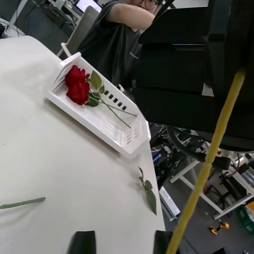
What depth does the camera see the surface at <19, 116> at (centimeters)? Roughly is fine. 49 centimeters
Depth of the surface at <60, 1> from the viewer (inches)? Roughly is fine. 95 inches
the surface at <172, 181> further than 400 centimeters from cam No
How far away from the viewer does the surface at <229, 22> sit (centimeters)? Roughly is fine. 6 centimeters
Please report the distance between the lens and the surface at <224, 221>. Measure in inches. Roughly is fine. 131 inches
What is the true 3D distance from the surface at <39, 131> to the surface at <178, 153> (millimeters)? 725 millimeters
